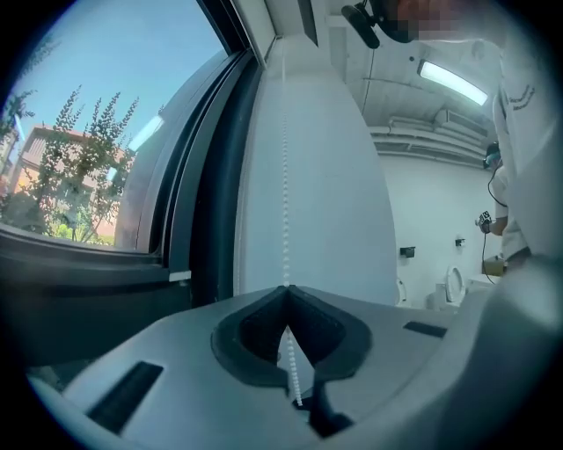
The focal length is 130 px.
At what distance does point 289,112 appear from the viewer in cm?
22.2

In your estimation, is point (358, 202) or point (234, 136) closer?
point (358, 202)

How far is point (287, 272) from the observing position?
16.7 cm

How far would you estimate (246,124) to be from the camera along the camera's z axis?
226 millimetres

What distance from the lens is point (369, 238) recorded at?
5.83 inches

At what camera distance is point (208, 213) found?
0.570ft

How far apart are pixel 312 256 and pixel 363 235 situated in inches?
2.73

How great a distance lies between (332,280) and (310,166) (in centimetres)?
16.1

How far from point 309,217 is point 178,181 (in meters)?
0.181

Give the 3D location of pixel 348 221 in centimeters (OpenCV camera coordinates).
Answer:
(8.4, -0.3, 15.9)

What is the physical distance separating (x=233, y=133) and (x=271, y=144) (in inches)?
2.75

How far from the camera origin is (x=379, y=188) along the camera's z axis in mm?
155

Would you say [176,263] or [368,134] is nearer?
[176,263]

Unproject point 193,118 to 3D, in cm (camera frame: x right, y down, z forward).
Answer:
(-15.4, -18.2, 16.7)

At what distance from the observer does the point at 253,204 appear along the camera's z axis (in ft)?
0.652

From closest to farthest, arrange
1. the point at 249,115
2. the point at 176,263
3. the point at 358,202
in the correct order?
1. the point at 176,263
2. the point at 358,202
3. the point at 249,115

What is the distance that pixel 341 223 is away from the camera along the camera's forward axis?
0.161m

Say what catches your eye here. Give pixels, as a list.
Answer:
- bead chain [284,194]
